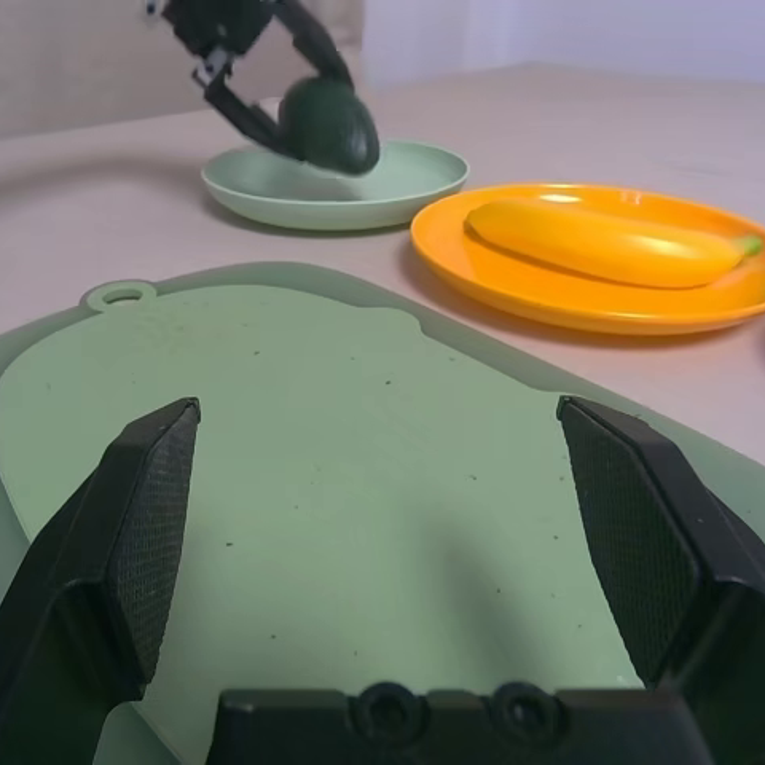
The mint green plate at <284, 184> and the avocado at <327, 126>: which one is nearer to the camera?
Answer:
the avocado
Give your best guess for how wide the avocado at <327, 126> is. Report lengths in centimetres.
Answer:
6.4 centimetres
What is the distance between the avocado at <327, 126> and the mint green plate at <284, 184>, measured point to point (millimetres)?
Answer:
79 millimetres
